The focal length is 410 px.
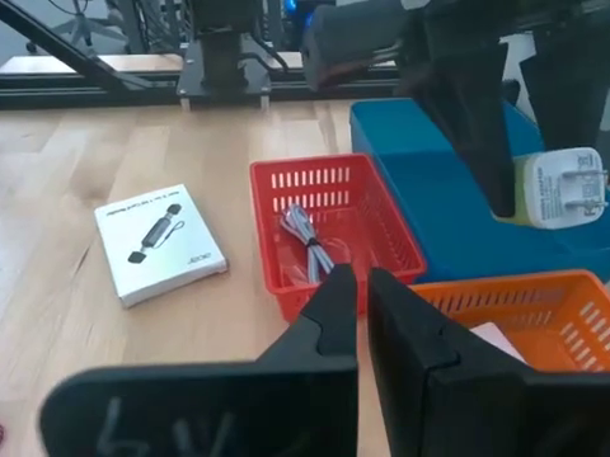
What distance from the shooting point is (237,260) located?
1.219ft

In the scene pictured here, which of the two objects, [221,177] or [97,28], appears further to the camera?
[97,28]

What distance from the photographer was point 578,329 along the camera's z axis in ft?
0.926

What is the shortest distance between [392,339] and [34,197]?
1.518 feet

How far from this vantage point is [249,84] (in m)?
0.581

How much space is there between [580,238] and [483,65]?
28.0cm

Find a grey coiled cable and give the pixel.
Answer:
[306, 241]

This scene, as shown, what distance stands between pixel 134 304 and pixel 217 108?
13.40 inches

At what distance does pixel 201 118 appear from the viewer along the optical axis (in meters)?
0.562

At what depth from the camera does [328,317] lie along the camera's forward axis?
2.94 inches

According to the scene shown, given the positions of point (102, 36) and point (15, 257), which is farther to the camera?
point (102, 36)

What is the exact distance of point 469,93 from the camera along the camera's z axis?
17.1cm

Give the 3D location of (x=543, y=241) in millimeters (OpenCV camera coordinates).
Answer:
(238, 13, 396)

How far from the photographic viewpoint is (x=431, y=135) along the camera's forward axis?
493mm

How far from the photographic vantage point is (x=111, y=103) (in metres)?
0.578

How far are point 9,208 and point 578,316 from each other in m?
0.512

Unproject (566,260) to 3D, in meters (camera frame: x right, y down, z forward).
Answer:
(0.193, 0.024, 0.291)

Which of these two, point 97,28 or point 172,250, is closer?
point 172,250
